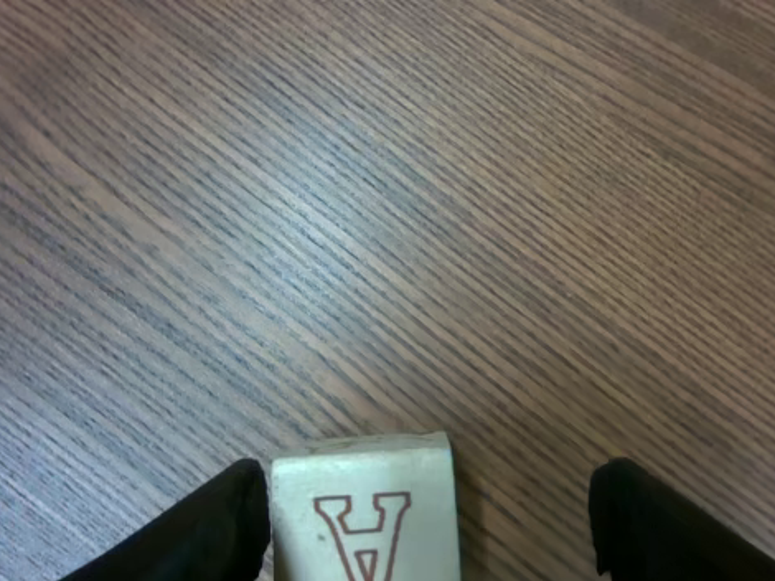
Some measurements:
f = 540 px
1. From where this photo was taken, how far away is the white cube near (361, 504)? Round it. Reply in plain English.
Roughly 9 centimeters from the viewpoint.
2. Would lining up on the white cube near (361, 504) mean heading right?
nope
